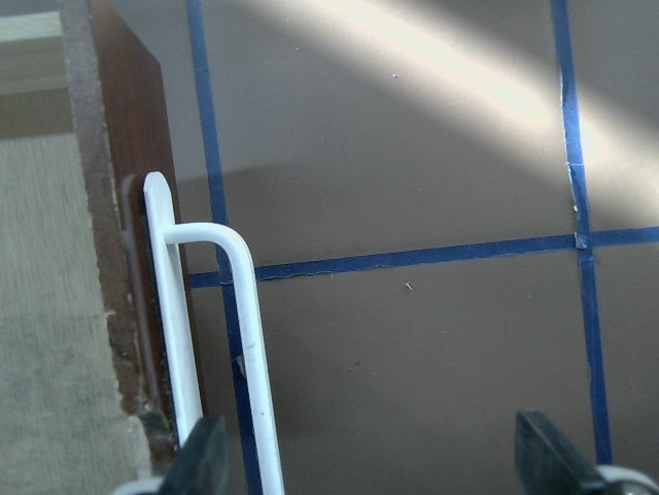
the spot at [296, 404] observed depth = 33.1 cm.
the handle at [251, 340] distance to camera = 18.7 cm.
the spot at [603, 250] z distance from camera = 31.5 cm.
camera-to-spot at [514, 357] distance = 32.1 cm.
